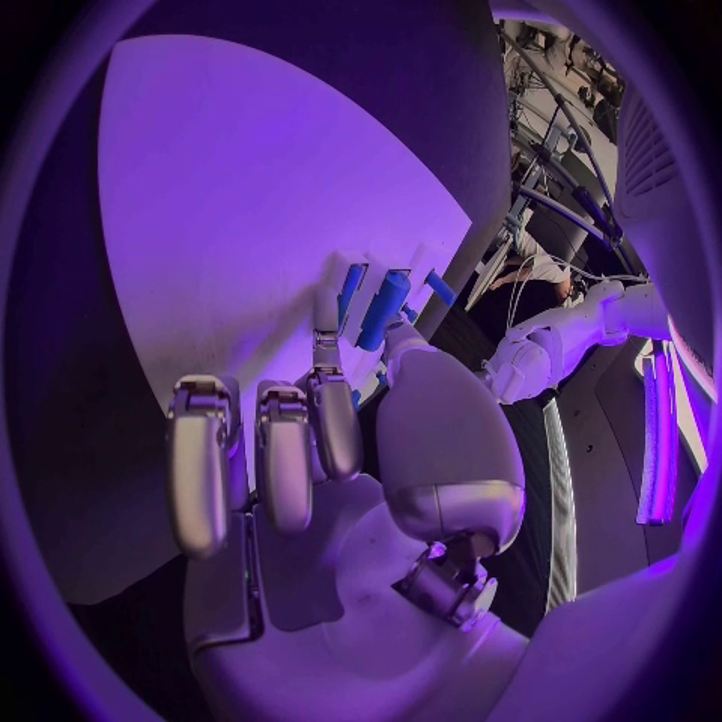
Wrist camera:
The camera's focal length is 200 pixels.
Question: Please determine whether point x=378, y=193 is closer to the camera than the cylinder near x=379, y=309. (yes/no)
Answer: Yes.

Question: Point x=515, y=236 vs point x=402, y=245: is the first one farther from the camera? (yes/no)
Answer: Yes.

Question: Distance of point x=436, y=148 from the lens?
Answer: Approx. 4.5in.

Question: Is point x=238, y=244 or is point x=408, y=199 the farther one from the camera?
Answer: Point x=408, y=199.

Question: What's the camera depth reading for point x=366, y=223?
Answer: Approx. 4.7in.

Question: The cylinder near x=379, y=309 to point x=515, y=236, how far?
Answer: Approx. 56.3in.

